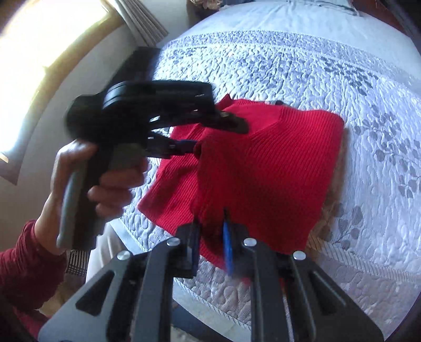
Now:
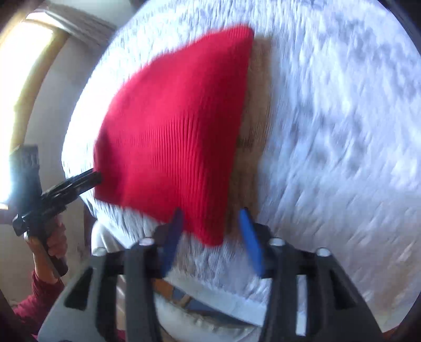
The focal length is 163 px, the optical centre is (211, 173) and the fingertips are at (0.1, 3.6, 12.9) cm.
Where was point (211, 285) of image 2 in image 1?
[218, 309]
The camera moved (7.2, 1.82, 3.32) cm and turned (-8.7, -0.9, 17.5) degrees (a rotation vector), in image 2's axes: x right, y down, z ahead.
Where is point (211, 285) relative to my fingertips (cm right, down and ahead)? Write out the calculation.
In image 1: (218, 309)
Lens distortion: too large to triangulate
Depth by eye: about 17.8 cm
Right of the camera: about 0.1 cm
Down from the camera: about 14.8 cm
From the fingertips = (right, down, depth) - fingertips = (0.1, 14.8, 17.8) - (0.1, 3.6, 12.9) = (0.0, 11.2, 4.9) cm
Would the fingertips close on that exact spot? no
